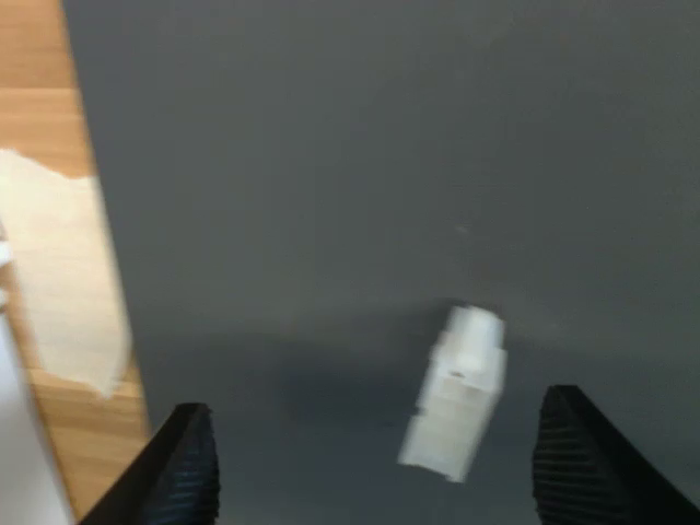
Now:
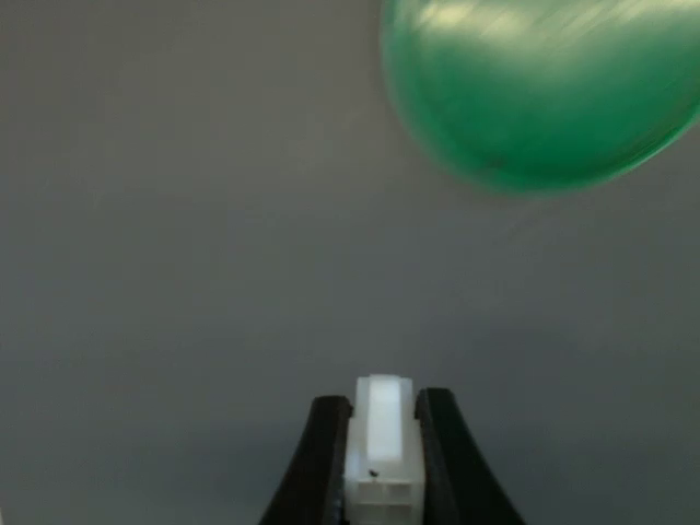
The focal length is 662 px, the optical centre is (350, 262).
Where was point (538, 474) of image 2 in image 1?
out of view
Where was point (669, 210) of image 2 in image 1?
out of view
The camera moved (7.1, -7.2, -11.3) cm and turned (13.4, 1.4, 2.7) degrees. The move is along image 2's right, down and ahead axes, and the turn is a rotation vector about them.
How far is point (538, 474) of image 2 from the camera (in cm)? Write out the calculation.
In image 1: out of view, so can't triangulate
Depth ≈ 21.3 cm
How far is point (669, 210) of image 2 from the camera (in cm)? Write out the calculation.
In image 1: out of view, so can't triangulate
Depth ≈ 18.5 cm
